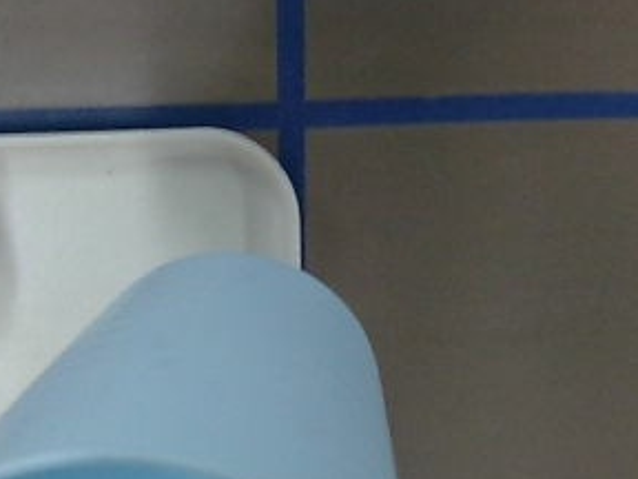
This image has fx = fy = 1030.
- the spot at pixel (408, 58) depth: 37.8 cm
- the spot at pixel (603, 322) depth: 40.9 cm
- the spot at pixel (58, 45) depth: 36.0 cm
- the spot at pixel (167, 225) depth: 37.4 cm
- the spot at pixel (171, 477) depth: 17.2 cm
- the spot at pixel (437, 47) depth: 37.9 cm
